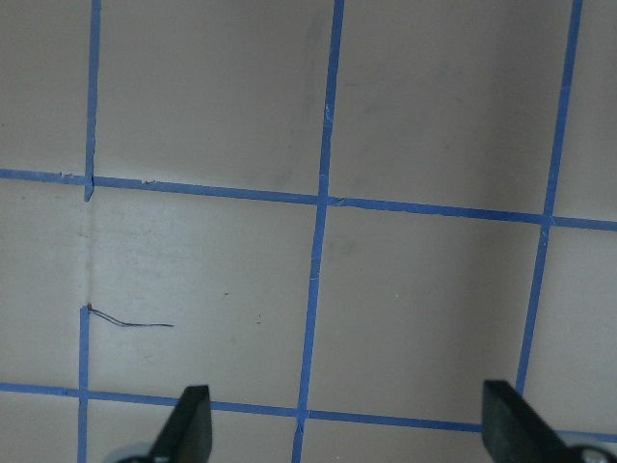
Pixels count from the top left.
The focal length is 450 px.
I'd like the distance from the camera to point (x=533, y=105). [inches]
approx. 17.9in
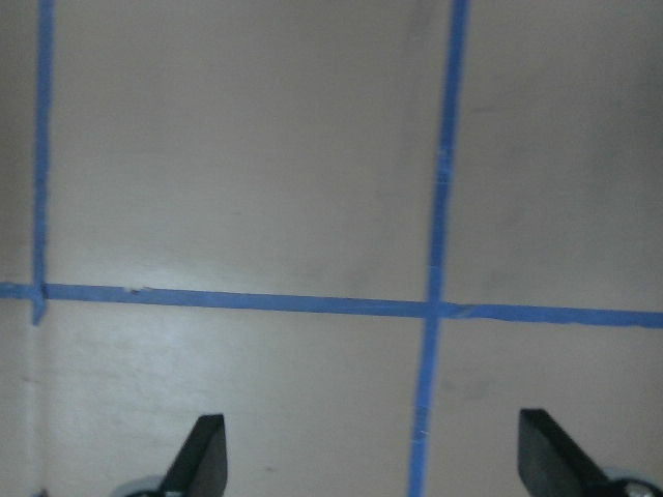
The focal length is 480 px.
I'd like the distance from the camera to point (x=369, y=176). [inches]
approx. 11.8in
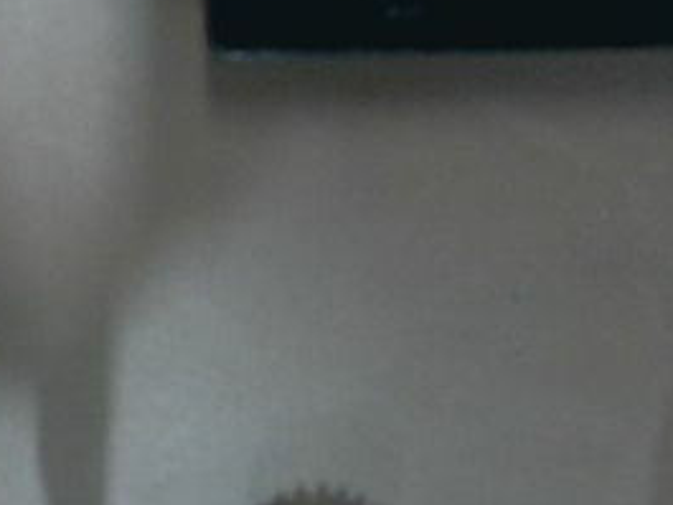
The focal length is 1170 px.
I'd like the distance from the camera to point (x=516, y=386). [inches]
approx. 7.1in
